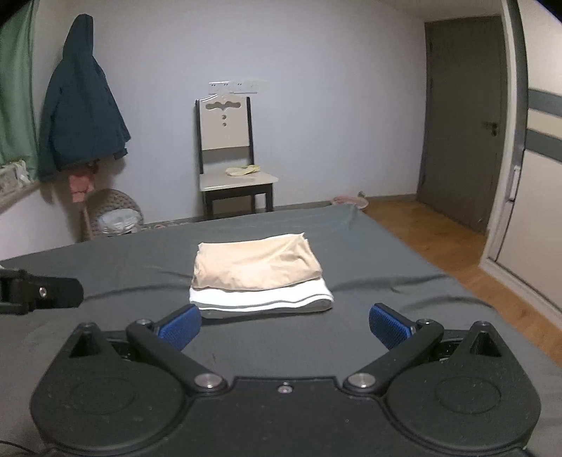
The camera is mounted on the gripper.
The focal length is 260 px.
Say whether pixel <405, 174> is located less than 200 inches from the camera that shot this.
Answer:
Yep.
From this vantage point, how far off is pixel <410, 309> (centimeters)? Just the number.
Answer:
36.1
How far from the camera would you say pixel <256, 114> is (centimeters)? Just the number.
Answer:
168.5
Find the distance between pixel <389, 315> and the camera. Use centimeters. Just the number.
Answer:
10.3
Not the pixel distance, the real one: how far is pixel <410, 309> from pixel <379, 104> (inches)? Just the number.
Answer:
89.7
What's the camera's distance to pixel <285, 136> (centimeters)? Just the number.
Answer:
184.3
